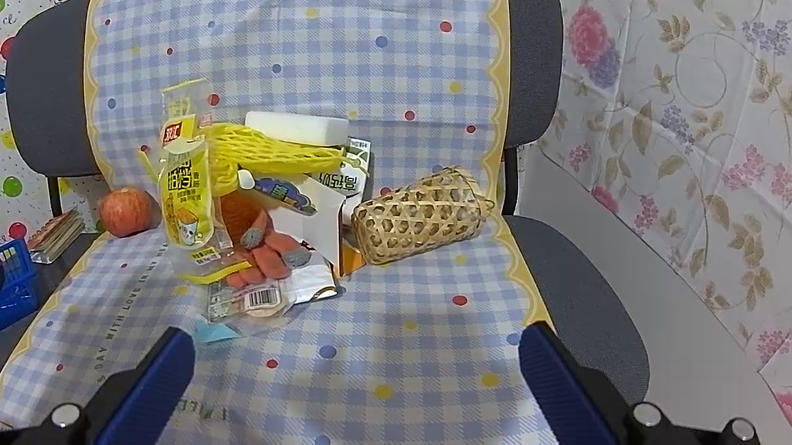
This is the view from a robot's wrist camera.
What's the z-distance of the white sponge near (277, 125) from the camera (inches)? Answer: About 15.8 inches.
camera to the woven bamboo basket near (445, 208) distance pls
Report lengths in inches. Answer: About 16.8 inches.
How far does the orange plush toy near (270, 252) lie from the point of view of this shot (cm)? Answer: About 40.7 centimeters.
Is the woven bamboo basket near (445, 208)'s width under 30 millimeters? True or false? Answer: False.
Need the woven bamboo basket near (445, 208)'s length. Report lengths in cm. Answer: About 14.6 centimeters.
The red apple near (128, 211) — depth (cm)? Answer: About 49.0 centimeters.
